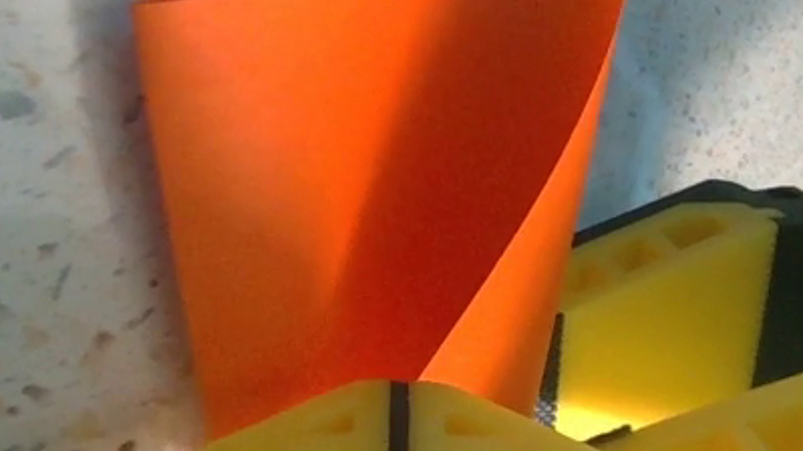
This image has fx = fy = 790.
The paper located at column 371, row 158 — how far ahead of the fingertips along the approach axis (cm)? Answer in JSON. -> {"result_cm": 2.4}
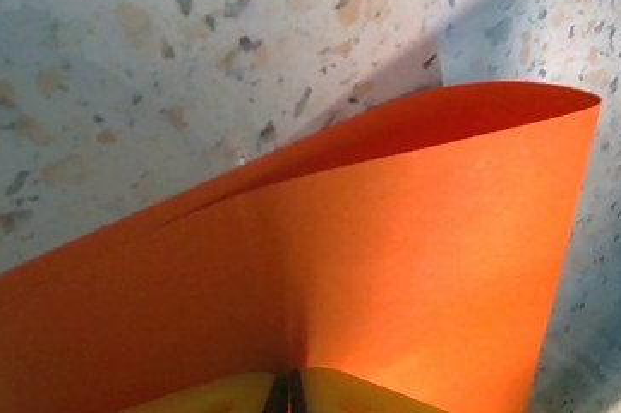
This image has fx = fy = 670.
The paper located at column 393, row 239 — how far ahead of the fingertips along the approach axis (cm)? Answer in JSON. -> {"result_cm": 0.5}
